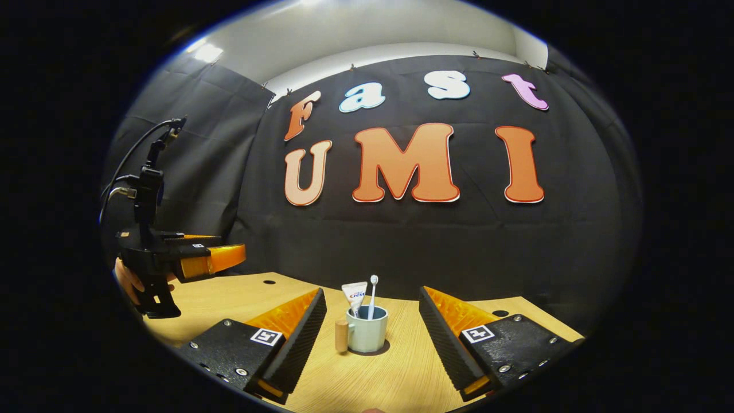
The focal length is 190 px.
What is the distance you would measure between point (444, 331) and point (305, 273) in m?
0.761

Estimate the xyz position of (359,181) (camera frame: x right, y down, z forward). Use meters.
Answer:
(-0.038, -0.127, 0.653)

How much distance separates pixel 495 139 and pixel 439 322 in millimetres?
632

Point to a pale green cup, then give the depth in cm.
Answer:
(367,337), 24.5 cm

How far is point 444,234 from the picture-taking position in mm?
519

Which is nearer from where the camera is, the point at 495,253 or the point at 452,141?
the point at 495,253

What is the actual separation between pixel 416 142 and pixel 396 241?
1.252ft

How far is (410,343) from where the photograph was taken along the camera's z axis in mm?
269

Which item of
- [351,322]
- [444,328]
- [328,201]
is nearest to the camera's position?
[444,328]

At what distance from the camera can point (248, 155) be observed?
3.148 feet

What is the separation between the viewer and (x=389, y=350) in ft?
0.816

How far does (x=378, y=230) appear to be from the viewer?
61.1cm

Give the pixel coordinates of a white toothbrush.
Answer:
(373, 293)

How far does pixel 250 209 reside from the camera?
88.1cm

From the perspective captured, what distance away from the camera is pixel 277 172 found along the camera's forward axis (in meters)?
0.885

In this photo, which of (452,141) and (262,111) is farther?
(262,111)

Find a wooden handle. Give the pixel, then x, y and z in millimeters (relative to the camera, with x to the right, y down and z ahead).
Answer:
[342,336], at (-43, 219, 221)

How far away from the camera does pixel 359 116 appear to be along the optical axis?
691 millimetres

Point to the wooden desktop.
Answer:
[395,373]

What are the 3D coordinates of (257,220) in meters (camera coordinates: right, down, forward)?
(-0.615, 0.050, 0.866)

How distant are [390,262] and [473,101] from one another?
0.749 meters
